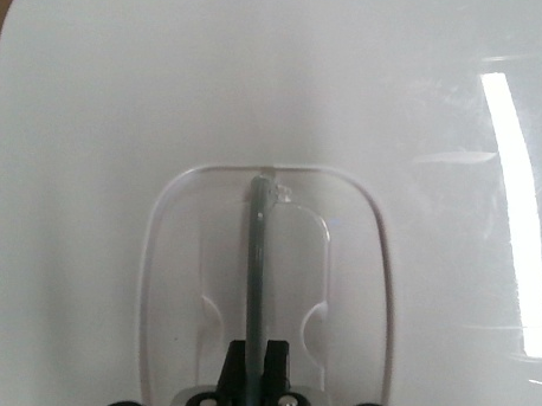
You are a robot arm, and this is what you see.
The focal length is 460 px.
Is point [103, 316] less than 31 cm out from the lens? Yes.
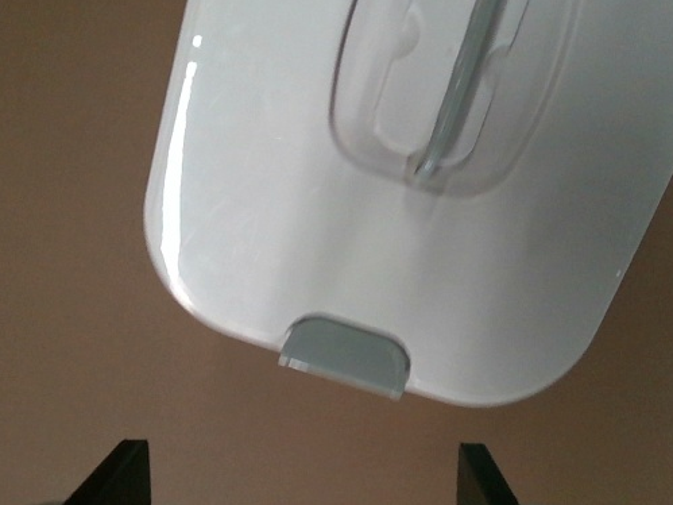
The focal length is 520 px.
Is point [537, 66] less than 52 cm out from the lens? Yes.
